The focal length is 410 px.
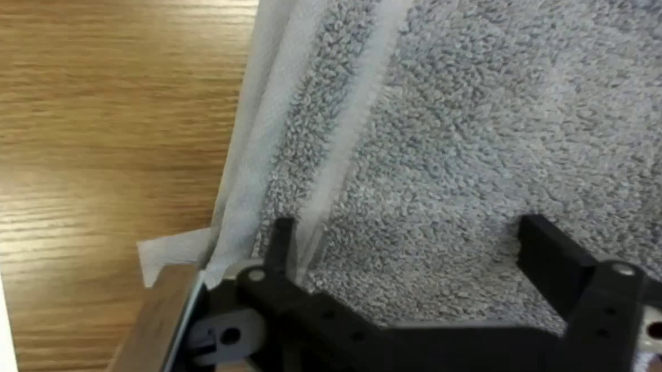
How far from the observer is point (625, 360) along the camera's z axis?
0.074 m

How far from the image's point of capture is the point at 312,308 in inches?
3.62

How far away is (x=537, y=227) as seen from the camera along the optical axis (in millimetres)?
146

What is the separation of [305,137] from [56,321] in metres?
0.141

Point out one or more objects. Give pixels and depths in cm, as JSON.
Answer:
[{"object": "towel", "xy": [456, 124], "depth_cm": 15.8}]

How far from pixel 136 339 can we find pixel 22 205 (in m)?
0.130

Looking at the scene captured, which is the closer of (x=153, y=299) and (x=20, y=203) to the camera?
(x=153, y=299)

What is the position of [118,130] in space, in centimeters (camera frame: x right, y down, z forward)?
(-9.0, -2.4, 17.8)

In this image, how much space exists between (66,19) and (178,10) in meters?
0.046

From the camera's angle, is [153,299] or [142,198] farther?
[142,198]

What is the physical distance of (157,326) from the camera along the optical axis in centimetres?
9.3

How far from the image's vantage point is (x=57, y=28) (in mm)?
173

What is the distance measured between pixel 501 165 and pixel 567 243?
0.133 feet

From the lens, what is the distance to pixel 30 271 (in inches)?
7.27

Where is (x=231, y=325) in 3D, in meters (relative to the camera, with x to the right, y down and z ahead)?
(-0.027, 0.037, 0.112)

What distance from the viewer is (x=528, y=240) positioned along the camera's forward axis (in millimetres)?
152

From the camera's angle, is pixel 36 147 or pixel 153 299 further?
pixel 36 147

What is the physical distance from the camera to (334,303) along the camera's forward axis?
94 millimetres
